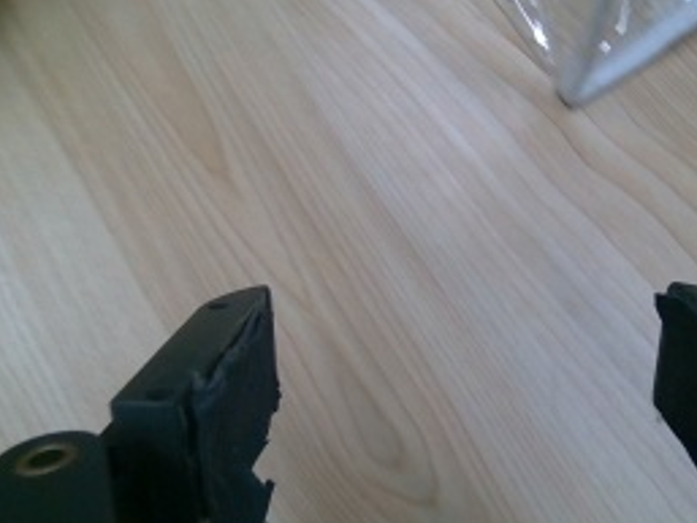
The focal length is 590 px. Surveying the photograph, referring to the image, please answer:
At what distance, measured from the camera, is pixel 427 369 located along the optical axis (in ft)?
0.57

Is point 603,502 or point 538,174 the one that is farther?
point 538,174

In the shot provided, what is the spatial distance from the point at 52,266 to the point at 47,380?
3.4 centimetres

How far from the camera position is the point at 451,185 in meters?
0.20

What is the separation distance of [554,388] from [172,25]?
0.592 ft

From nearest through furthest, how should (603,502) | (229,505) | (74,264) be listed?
(229,505) < (603,502) < (74,264)

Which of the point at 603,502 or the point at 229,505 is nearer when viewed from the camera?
the point at 229,505

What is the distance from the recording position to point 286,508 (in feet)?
0.53

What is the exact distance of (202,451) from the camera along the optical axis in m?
0.07

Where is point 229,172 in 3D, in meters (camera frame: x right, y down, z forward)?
(-0.038, -0.029, 0.198)

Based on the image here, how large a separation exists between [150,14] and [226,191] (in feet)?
0.25

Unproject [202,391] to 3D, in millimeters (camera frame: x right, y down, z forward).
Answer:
(-17, 15, 71)

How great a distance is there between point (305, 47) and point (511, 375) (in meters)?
0.14

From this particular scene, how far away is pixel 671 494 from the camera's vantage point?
15.9 centimetres

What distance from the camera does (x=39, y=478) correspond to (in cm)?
6.4

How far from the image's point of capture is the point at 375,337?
177 mm

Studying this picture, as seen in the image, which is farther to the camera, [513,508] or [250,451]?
[513,508]

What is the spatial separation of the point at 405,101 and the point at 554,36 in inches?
2.59

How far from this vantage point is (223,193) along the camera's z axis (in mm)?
195

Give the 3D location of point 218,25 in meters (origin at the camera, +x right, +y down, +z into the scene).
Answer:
(-0.046, -0.084, 0.220)

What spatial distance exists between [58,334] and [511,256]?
0.14 m

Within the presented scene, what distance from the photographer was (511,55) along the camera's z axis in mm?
215

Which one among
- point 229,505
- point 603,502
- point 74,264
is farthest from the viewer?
point 74,264
